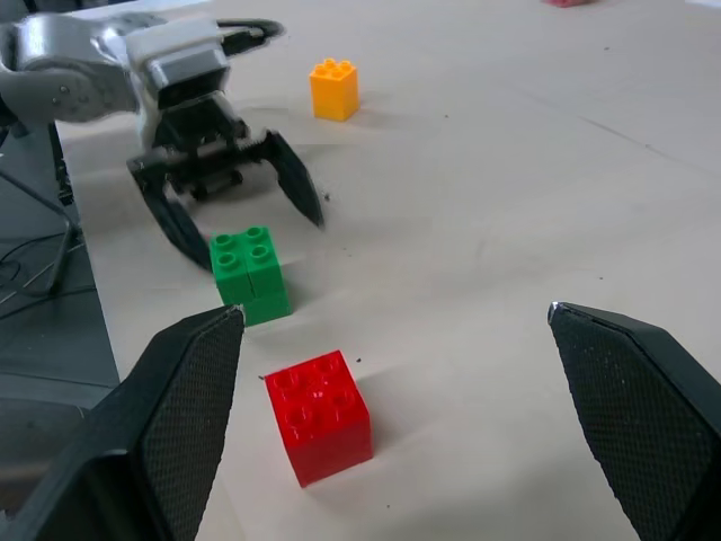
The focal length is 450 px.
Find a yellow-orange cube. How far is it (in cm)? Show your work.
Pixel: (334, 79)
Endpoints: (332, 58), (336, 119)
Size in the image = √((336 - 332)² + (119 - 58)²) = 61 px
Physical size ≈ 5.0 cm
Distance from the camera = focal length · physical size / size in the image = 450 · 5.0 / 61 = 36.9 cm
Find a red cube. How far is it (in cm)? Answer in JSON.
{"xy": [319, 406], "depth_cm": 15.2}
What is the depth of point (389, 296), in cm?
23.1
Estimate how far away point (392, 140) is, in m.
0.349
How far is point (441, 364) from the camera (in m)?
0.199
